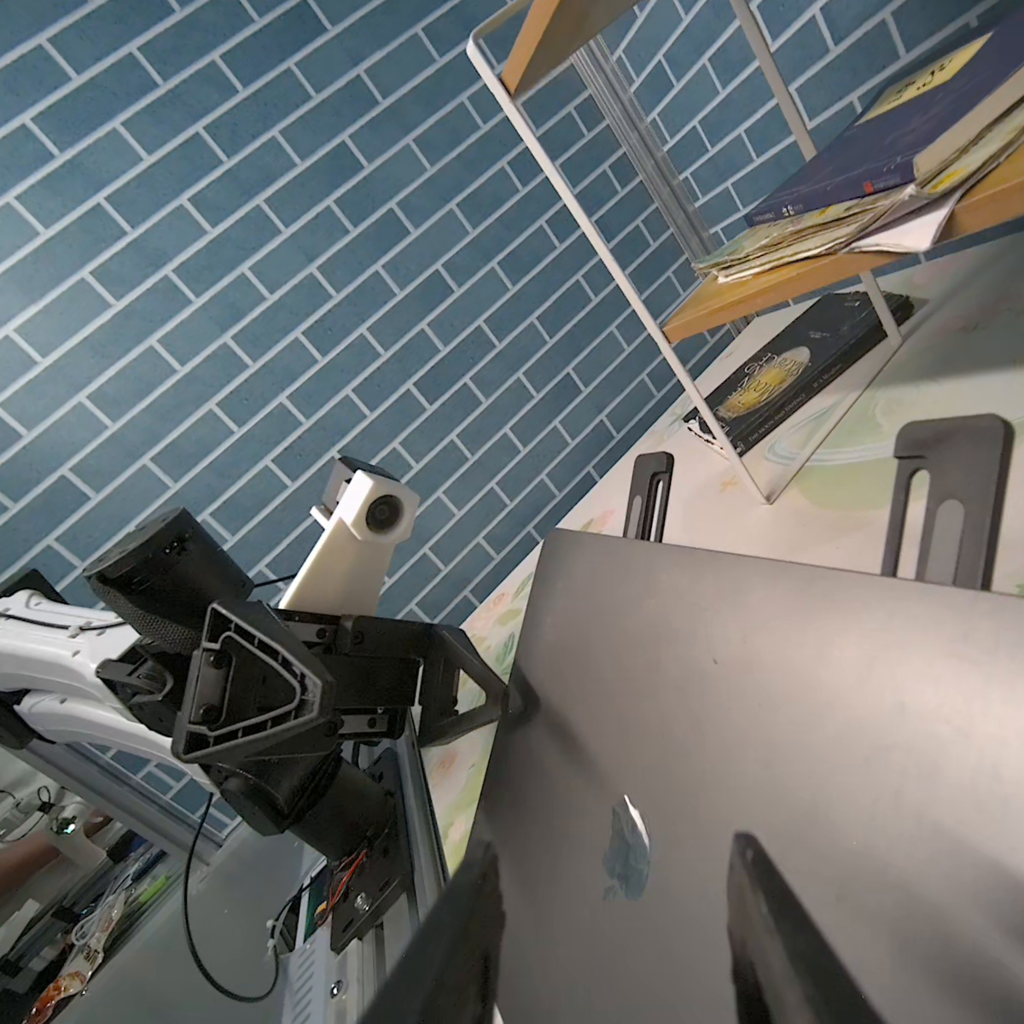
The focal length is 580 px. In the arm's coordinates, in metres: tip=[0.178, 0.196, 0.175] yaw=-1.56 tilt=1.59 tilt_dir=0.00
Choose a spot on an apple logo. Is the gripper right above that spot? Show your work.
Apple logo: at (626, 862)
Where the gripper would land: below the image
Gap right in the image ~ -0.050 m
Gap up in the image ~ 0.073 m
Image right, in the arm's axes = (cos(yaw), sin(yaw)) = (cos(-1.56), sin(-1.56)) = (0.011, -1.000)
Image up, in the arm's axes = (-sin(yaw), cos(yaw)) = (1.000, 0.011)
Move = gap right * image right + gap up * image up = -0.050 * (0.011, -1.000) + 0.073 * (1.000, 0.011) = (0.072, 0.051) m
New position = tip + move = (0.178, 0.196) + (0.072, 0.051) = (0.250, 0.247) m
Distance to move = sqrt(0.072**2 + 0.051**2) = 0.088 m
Lined up (within 0.02 m)? 0.088 >= 0.02, so no
